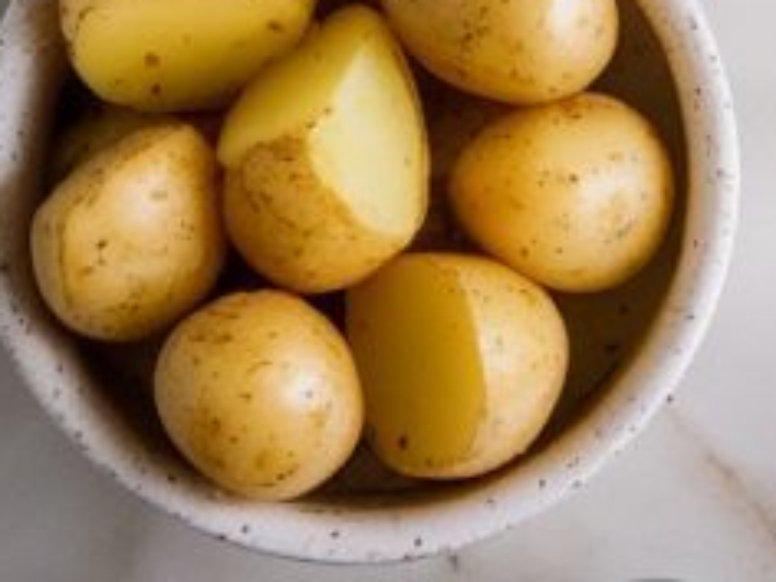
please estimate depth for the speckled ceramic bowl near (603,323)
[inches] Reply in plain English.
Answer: Relative to the camera, the speckled ceramic bowl near (603,323) sits at a depth of 32.4 inches.
